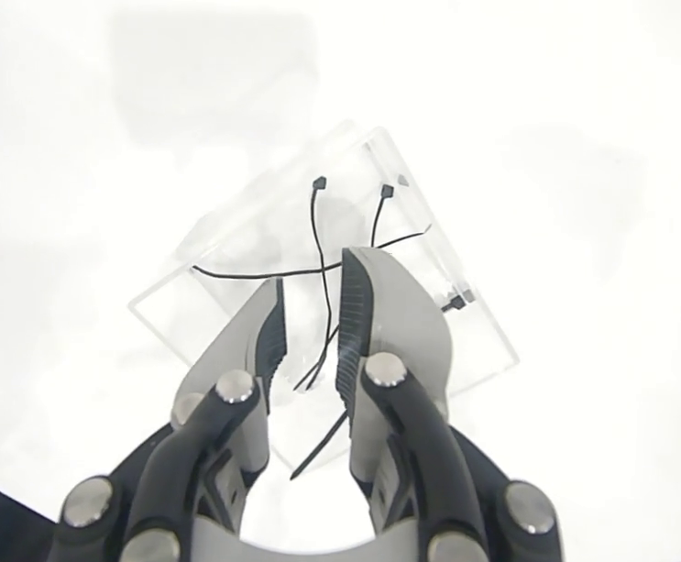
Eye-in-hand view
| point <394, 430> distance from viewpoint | 0.08 metres |
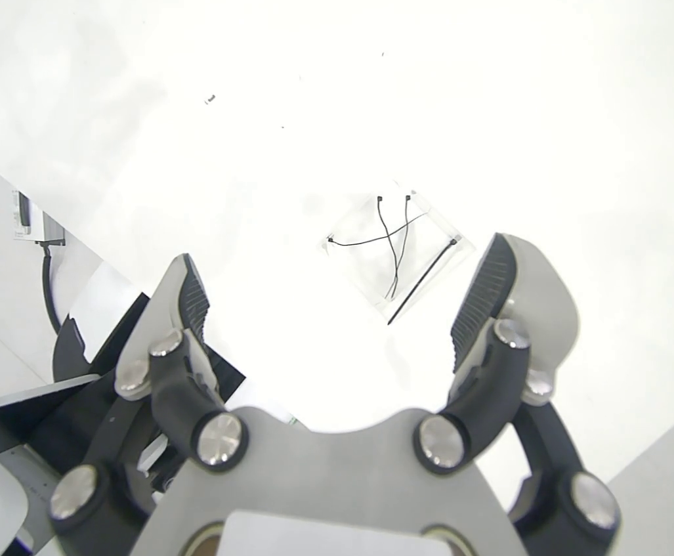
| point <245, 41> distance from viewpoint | 0.24 metres |
